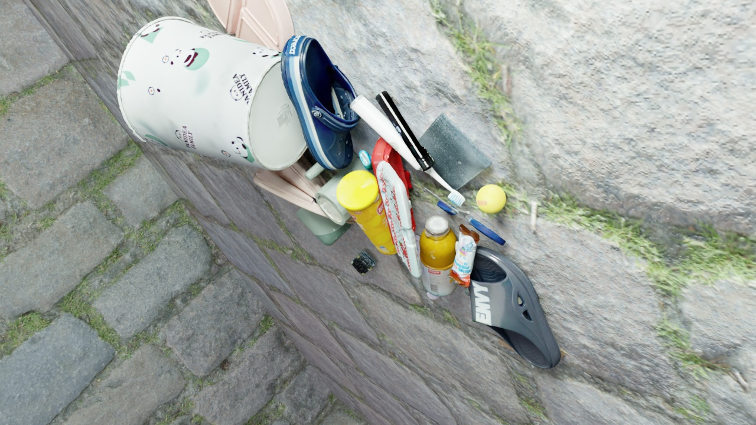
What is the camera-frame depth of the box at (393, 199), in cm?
86.5
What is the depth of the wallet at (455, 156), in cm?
77.4
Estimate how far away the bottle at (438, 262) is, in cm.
95.4
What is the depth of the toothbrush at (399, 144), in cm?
80.2
